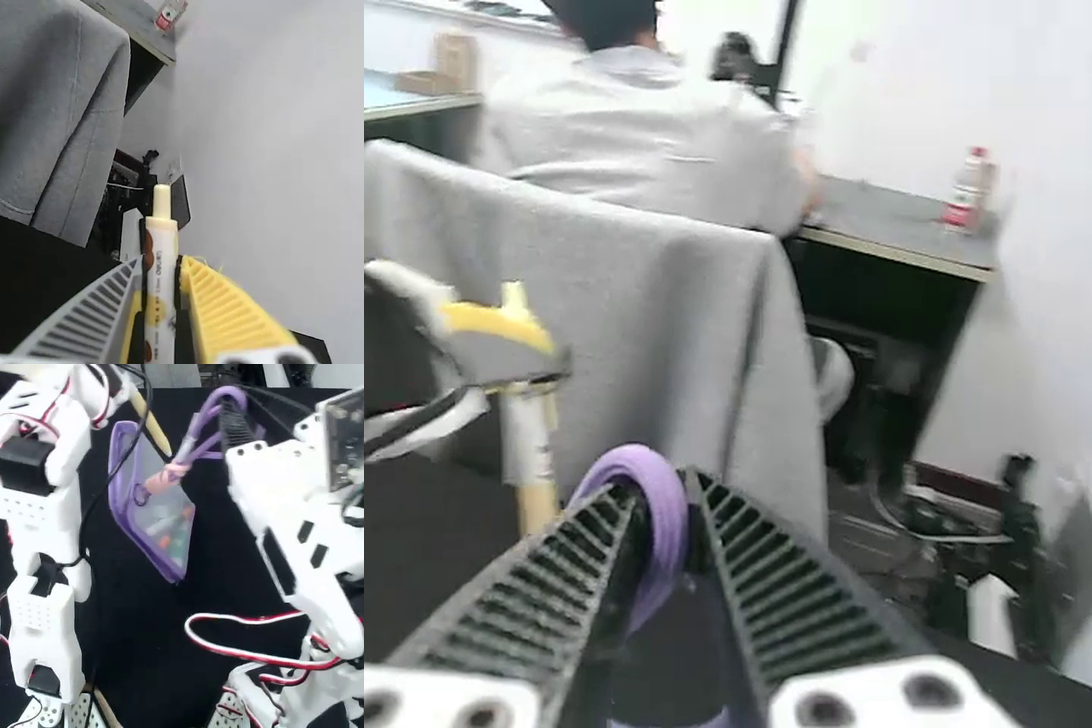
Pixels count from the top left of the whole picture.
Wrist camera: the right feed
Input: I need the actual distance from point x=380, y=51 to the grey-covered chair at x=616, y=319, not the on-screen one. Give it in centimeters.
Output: ~173.0 centimeters.
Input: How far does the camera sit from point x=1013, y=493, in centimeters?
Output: ~175.5 centimeters.
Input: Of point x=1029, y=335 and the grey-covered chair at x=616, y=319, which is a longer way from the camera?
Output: Point x=1029, y=335.
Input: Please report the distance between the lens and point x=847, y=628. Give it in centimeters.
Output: ~9.0 centimeters.
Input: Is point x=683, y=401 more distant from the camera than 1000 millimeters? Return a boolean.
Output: False
